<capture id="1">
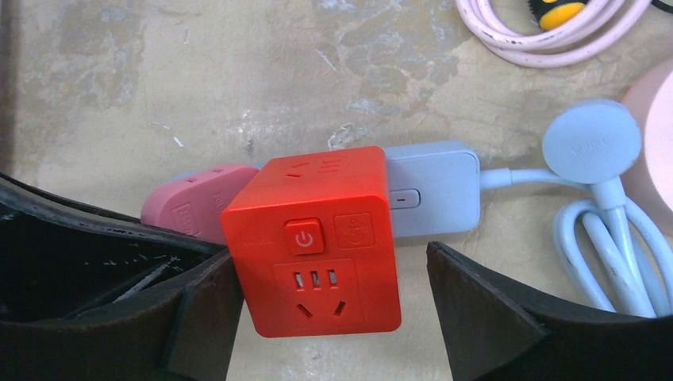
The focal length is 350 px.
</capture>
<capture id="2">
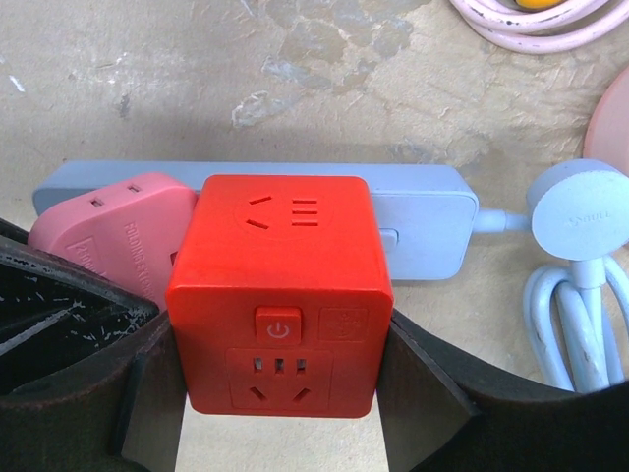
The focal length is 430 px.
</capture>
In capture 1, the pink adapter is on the right.
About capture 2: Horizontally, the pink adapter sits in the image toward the left.
